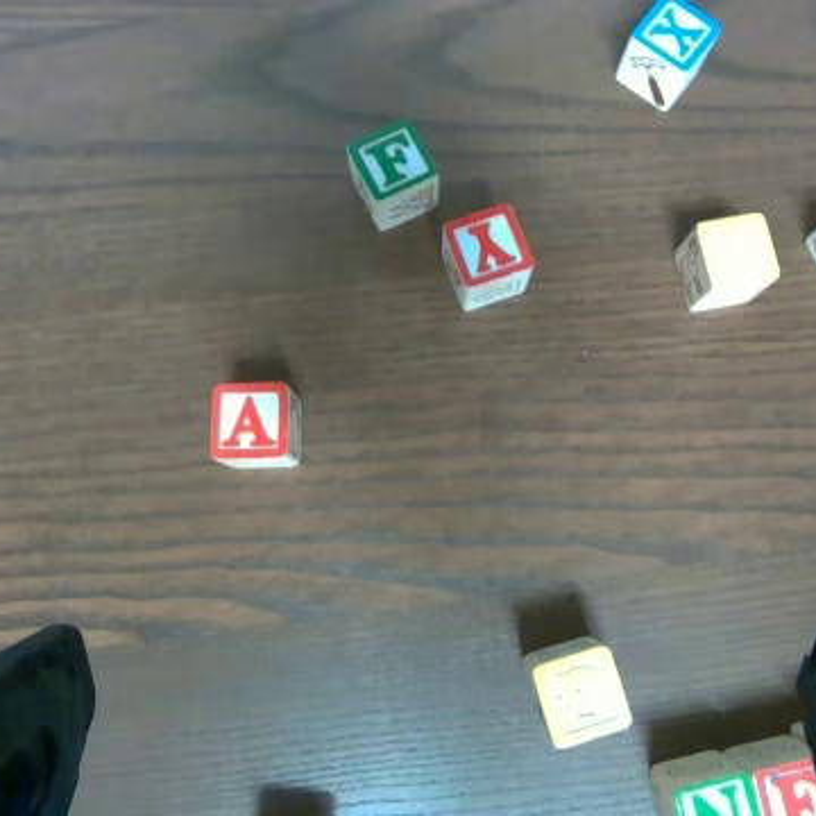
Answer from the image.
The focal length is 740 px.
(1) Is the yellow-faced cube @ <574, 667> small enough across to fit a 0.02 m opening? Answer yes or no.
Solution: no
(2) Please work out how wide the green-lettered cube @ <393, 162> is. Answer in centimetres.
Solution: 3.4 cm
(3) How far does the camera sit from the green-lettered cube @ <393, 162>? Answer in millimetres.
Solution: 311 mm
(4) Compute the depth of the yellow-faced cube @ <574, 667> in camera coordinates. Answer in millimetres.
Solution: 272 mm
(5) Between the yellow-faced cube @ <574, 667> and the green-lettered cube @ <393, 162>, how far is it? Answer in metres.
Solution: 0.216 m
